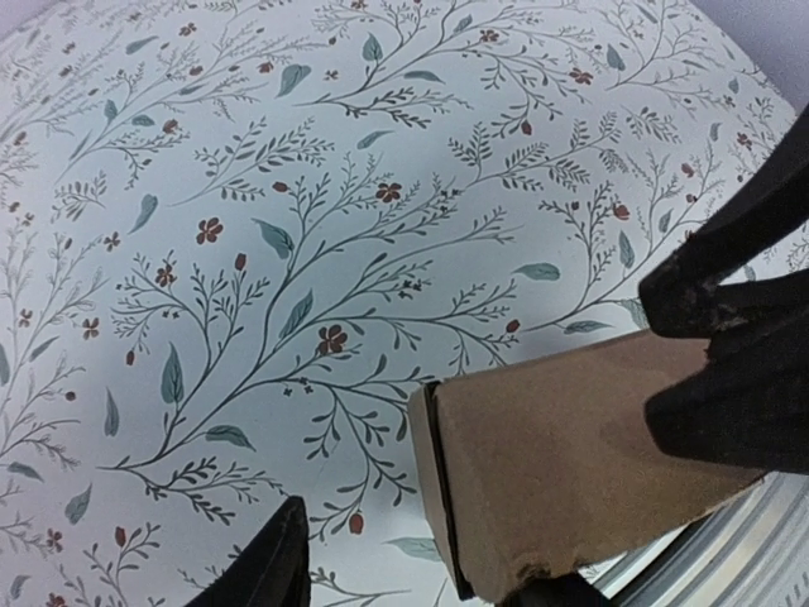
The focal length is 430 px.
Is the gap between the fingertips and the cardboard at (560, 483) smaller than 10 cm?
Answer: yes
Is the gap between the fingertips and the floral cloth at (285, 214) smaller than 30 cm?
Answer: yes
